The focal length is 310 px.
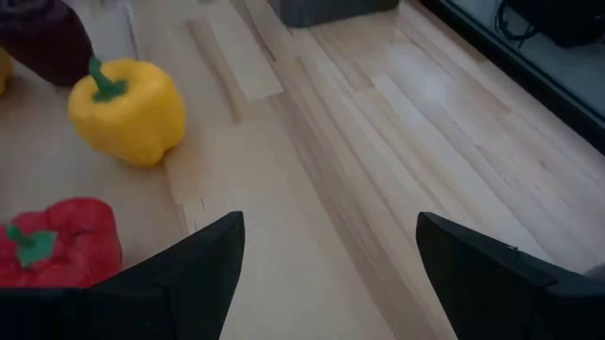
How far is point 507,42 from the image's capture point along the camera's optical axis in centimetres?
36.2

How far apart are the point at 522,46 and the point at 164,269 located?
228.1 centimetres

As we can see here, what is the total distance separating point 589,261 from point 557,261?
2.5cm

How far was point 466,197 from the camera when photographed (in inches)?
10.44

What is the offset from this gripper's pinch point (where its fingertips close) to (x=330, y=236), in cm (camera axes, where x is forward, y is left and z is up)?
(13.3, -0.9, -3.2)

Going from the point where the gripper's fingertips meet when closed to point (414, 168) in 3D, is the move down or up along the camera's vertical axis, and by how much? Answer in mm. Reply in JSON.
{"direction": "up", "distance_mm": 21}

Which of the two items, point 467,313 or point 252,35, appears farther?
point 252,35

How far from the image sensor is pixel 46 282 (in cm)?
15.1

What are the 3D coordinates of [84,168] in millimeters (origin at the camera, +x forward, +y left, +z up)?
(270, 195, 3)

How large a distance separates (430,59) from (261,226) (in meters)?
0.29

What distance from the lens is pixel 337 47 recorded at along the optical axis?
377 millimetres

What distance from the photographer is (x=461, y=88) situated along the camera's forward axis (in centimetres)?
34.2

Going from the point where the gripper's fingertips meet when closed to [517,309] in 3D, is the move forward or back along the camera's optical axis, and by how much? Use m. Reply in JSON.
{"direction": "back", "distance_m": 0.046}

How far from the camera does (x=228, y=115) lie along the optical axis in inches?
12.18

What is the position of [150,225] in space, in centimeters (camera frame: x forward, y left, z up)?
(24.2, 12.2, -4.2)

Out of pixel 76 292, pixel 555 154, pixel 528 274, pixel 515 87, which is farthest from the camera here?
pixel 515 87

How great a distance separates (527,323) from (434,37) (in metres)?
0.41

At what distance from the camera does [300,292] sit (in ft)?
0.71

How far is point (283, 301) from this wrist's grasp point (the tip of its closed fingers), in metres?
0.13

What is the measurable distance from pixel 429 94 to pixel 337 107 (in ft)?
0.34

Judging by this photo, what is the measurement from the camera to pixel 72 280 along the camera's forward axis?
15.4cm

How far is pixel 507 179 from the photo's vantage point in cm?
27.6

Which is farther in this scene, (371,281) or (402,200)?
(402,200)

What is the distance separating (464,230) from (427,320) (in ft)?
0.50

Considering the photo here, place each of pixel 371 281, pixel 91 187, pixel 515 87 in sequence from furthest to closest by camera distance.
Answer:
pixel 515 87
pixel 91 187
pixel 371 281

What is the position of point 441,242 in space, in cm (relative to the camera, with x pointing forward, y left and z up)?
(9.0, -4.0, -2.1)

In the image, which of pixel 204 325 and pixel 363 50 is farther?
pixel 363 50
